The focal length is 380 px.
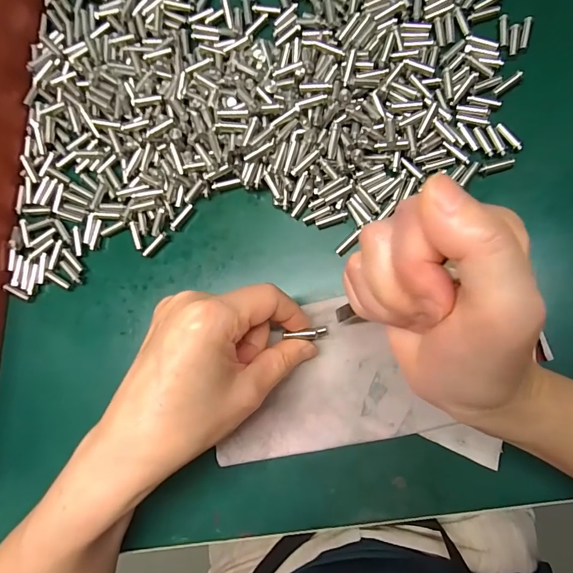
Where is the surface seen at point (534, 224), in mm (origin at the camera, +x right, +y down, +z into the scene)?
(298, -74, 422)

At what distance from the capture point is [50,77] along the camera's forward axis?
29.6 cm

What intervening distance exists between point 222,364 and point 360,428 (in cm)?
9.5

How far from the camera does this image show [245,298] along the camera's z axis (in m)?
0.184

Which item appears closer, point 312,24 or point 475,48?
point 475,48

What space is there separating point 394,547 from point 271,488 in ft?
0.694

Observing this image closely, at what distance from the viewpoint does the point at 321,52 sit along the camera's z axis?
0.814 ft

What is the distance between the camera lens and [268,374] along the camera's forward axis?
19.9 centimetres

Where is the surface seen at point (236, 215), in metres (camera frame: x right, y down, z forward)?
(-0.032, -0.047, 0.264)

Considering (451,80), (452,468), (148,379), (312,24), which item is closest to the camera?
(148,379)

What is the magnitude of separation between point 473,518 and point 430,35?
1.362 ft

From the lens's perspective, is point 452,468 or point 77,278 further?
point 77,278

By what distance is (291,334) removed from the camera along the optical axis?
22.1cm

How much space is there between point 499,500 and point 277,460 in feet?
0.414

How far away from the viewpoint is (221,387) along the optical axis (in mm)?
178

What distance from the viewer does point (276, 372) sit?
0.664 ft

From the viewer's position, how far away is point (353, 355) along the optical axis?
0.741ft

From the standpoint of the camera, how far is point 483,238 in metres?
0.104

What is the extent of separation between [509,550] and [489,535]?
0.020m

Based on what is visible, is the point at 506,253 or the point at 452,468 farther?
the point at 452,468

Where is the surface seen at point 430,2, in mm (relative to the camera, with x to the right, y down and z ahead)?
(95, -187, 241)

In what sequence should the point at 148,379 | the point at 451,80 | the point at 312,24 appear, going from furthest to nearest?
the point at 312,24 → the point at 451,80 → the point at 148,379
